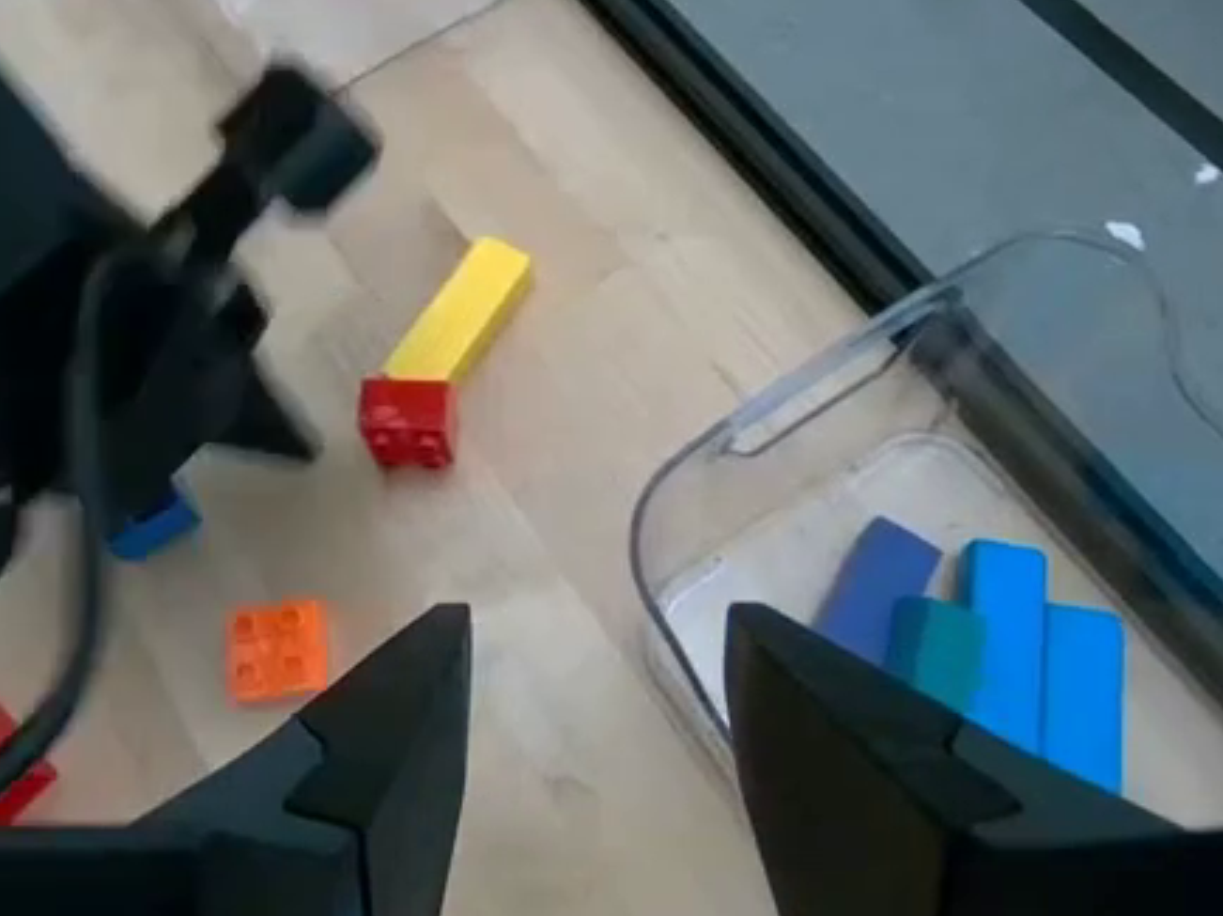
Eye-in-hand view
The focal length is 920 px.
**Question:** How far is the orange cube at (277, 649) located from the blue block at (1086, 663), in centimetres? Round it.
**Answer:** About 27 centimetres.

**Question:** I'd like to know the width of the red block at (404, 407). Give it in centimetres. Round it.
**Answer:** Something like 3 centimetres.

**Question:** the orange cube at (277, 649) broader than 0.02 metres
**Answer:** Yep

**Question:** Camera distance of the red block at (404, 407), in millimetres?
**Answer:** Looks like 324 millimetres.

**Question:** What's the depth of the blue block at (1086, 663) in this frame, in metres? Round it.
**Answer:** About 0.29 metres.

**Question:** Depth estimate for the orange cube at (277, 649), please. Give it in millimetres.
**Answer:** Roughly 309 millimetres from the viewpoint.

